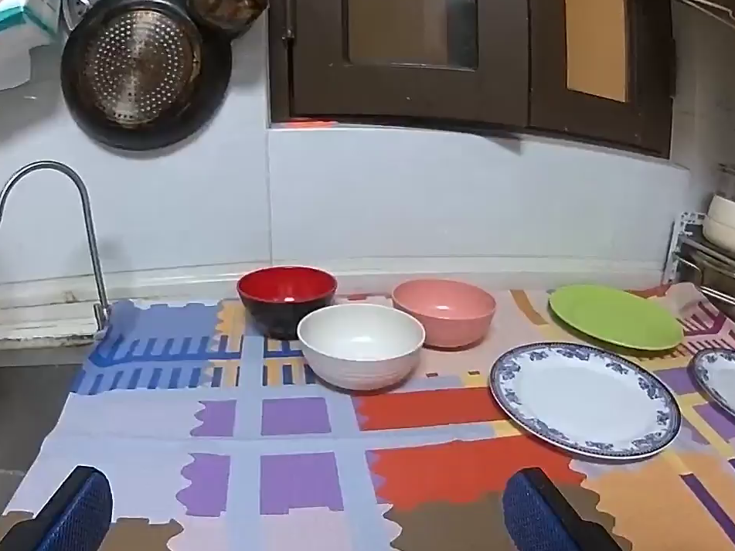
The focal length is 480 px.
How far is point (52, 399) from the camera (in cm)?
56.5
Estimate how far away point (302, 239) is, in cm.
64.0
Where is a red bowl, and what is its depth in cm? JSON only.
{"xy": [276, 310], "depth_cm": 51.9}
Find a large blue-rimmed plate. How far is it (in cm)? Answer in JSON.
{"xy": [581, 397], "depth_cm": 43.7}
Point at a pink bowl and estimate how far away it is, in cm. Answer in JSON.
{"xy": [461, 303], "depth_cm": 58.2}
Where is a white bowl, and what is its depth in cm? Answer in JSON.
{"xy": [358, 345], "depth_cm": 51.5}
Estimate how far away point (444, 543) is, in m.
0.292
